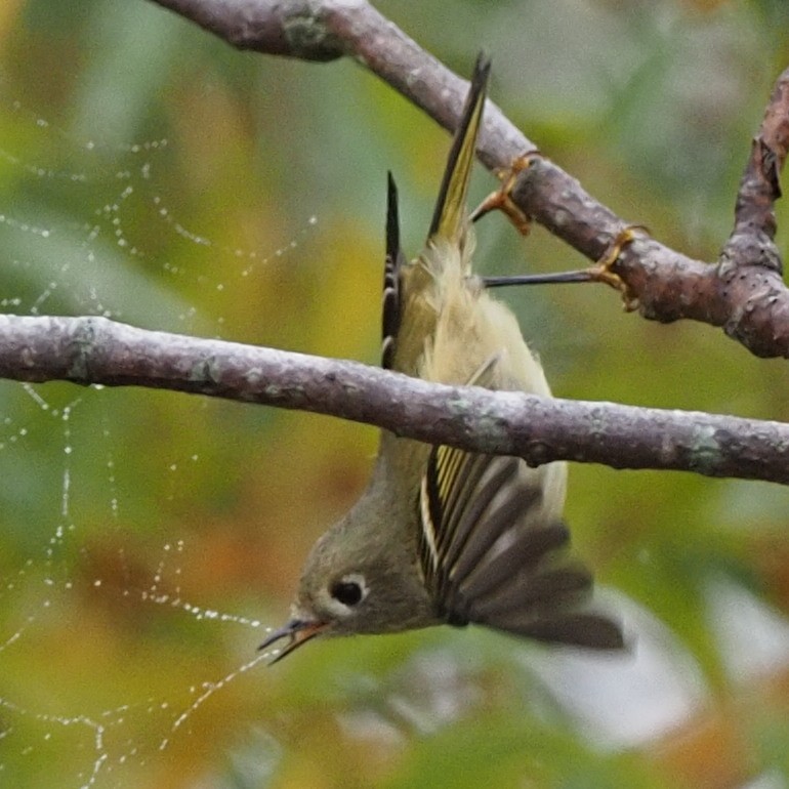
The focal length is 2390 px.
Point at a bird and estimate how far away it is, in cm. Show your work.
Pixel: (448, 492)
Edges: (448, 623), (481, 53)
Size in pixels = √((481 − 448)² + (623 − 53)²) = 571 px
Physical size ≈ 9.2 cm
Depth = focal length × physical size ÷ size in pixels = 2390 × 9.2 ÷ 571 = 38.5 cm
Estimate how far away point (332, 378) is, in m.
0.274
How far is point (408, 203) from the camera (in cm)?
41.3
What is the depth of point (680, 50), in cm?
40.3
